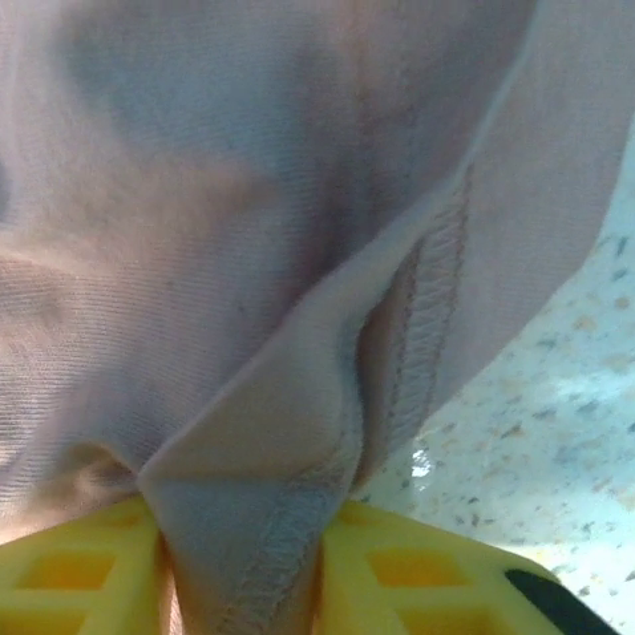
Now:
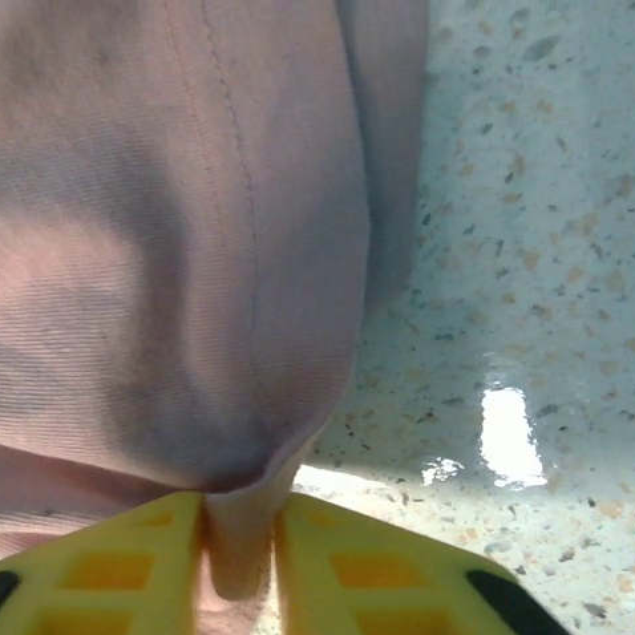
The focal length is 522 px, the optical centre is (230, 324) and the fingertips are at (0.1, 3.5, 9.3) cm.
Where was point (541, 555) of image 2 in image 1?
[608, 575]
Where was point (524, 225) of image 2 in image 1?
out of view
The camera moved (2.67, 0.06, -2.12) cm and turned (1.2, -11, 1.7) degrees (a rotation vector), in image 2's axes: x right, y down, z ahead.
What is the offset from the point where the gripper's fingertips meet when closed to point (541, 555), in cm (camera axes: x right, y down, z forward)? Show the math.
In image 1: (608, 575)
Lens distortion: small
Corrected for the turn = (608, 575) rotated by (-1.2, 11, -1.7) degrees = (804, 622)
Parallax in x = 804 - 541 = 263 px
Pixels from centre = 804 - 230 = 574 px
Depth = (focal length * move right - pixels from centre * move ahead) / parallax = (522 * 2.67 - 574 * (-2.12)) / 263 = (1393.74 - (-1216.88)) / 263 = 2610.62 / 263 = 9.9 cm
Right of the camera = (x - centre x) * depth / focal length = (541 - 230) * 9.9 / 522 = 5.9 cm
Down from the camera = (y - centre y) * depth / focal length = (555 - 324) * 9.9 / 522 = 4.4 cm
From the fingertips = (right, down, depth) - fingertips = (5.9, 4.4, 9.9) - (0.1, 3.5, 9.3) = (5.8, 0.9, 0.6) cm
If I closed now, would that point be between the fingertips? no
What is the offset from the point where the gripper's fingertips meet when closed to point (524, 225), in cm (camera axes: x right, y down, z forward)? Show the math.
In image 1: out of view, so can't triangulate
Depth ~ 8.3 cm
Right of the camera = (x - centre x) * depth / focal length = (524 - 230) * 8.3 / 522 = 4.7 cm
Down from the camera = (y - centre y) * depth / focal length = (225 - 324) * 8.3 / 522 = -1.6 cm
From the fingertips = (right, down, depth) - fingertips = (4.7, -1.6, 8.3) - (0.1, 3.5, 9.3) = (4.6, -5.1, -1.0) cm
If I closed now, would that point be between the fingertips? no
